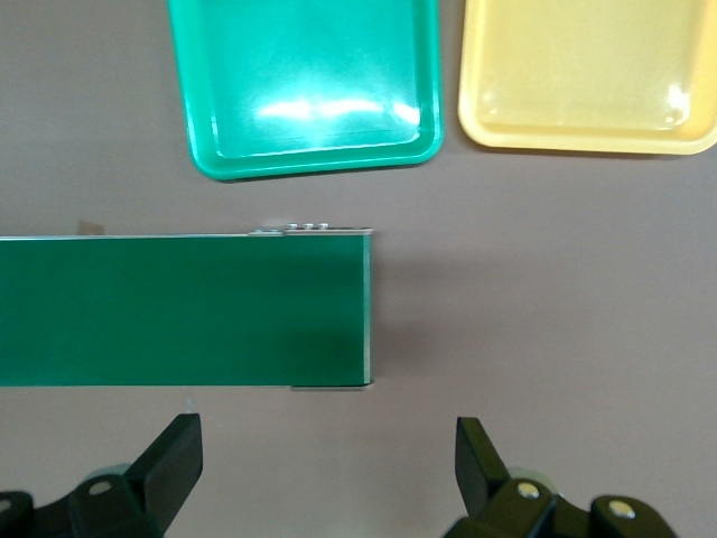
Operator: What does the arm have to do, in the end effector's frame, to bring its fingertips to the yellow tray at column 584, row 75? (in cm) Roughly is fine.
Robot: Right: 24 centimetres, up: 22 centimetres and forward: 29 centimetres
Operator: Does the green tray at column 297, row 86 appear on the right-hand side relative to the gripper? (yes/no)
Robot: No
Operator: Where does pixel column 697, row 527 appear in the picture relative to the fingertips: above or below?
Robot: Below
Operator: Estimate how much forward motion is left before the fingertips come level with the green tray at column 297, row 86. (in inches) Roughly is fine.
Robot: 12 inches
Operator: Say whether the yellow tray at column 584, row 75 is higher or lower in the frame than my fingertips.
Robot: Higher
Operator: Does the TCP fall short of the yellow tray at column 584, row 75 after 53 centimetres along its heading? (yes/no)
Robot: No
